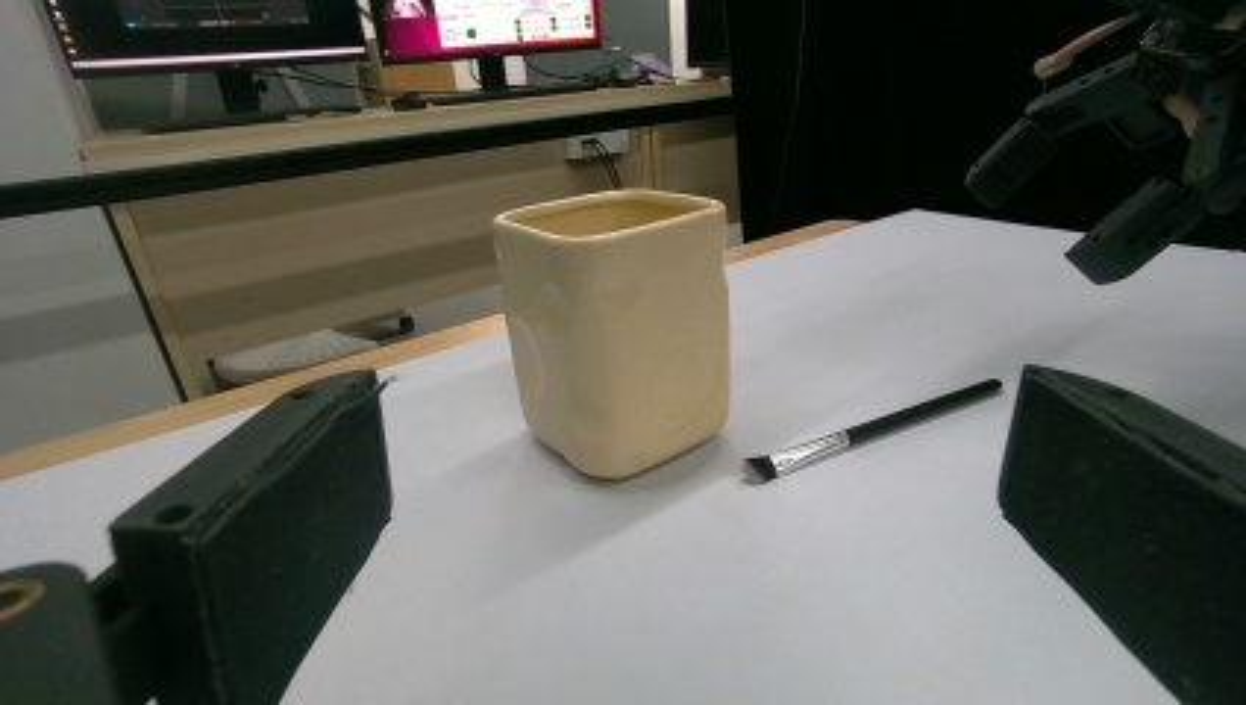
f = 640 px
Query: How broad is the cup? Measure in inches. Tell me briefly.
Result: 3.8 inches
Query: For the log: distance between the cup at pixel column 612, row 271 and the slim black-handled makeup brush at pixel column 780, row 462? Measure in inches. Tell me briefly.
Result: About 4.5 inches apart.
Query: The slim black-handled makeup brush or the cup, which one's closer? Answer in a sentence.
Result: The cup sits closer.
